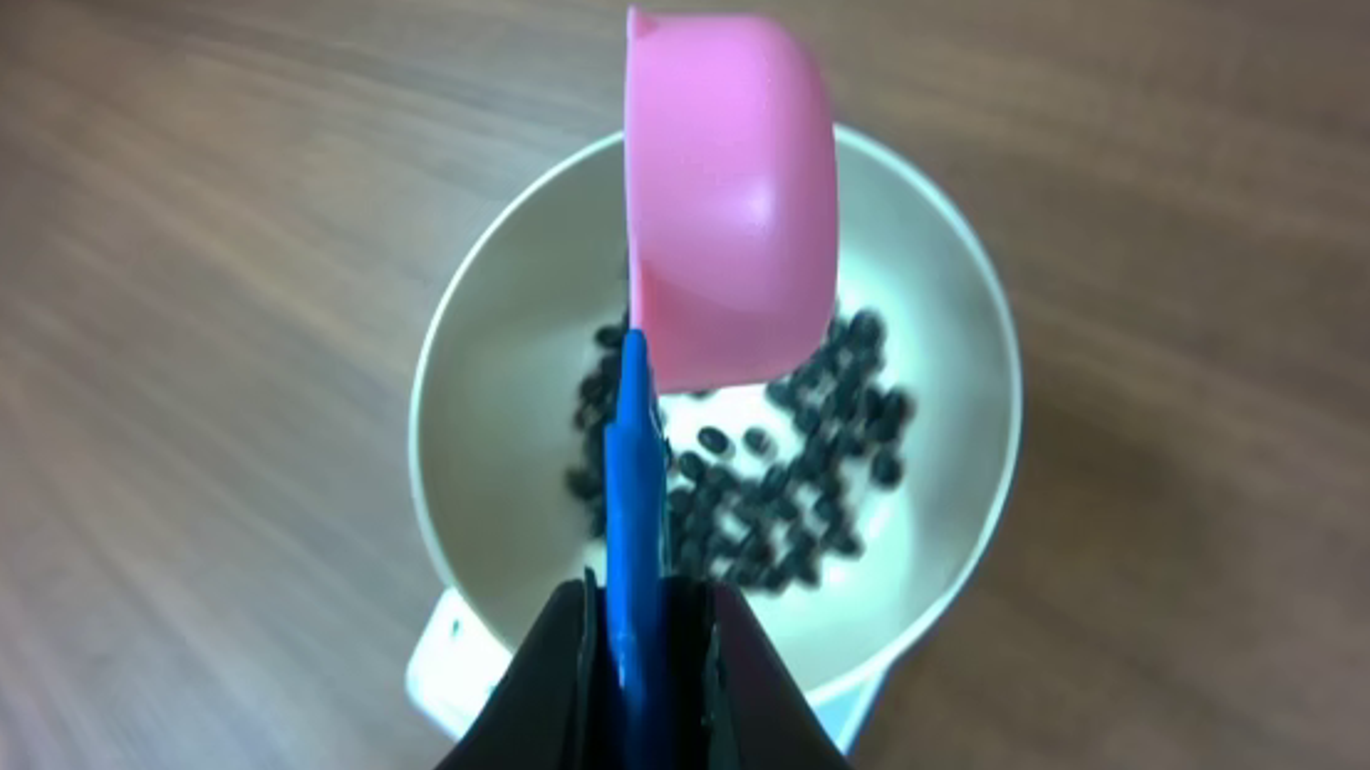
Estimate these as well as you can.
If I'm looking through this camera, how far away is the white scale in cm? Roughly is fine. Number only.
30
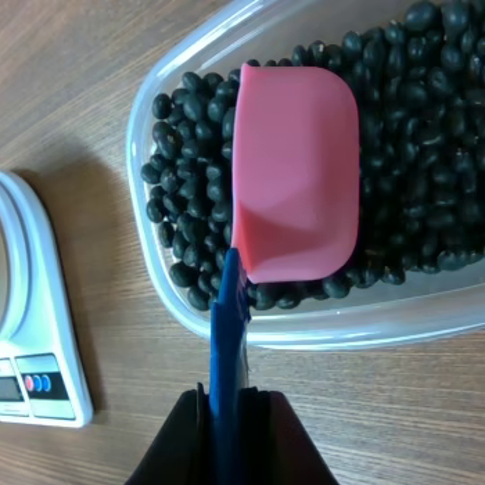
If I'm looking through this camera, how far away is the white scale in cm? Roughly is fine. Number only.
36
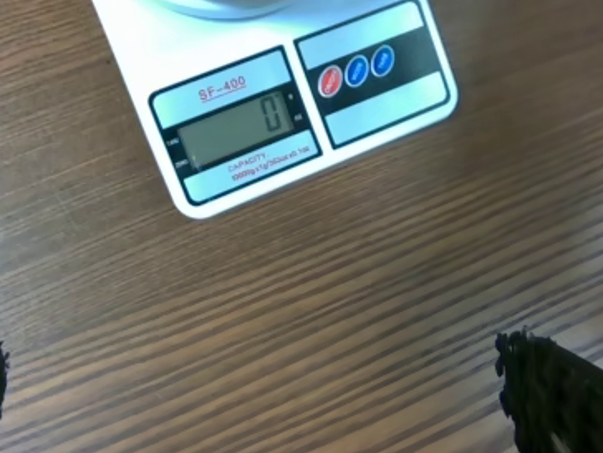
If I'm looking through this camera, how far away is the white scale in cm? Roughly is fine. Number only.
25
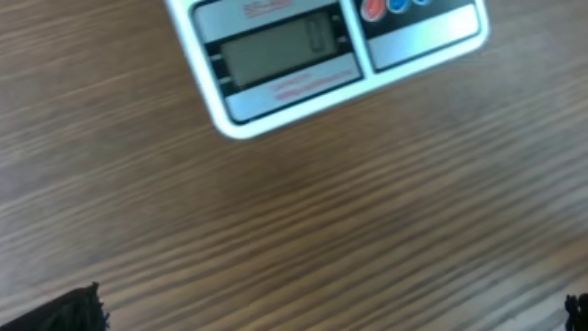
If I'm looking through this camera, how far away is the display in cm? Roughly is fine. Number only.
23
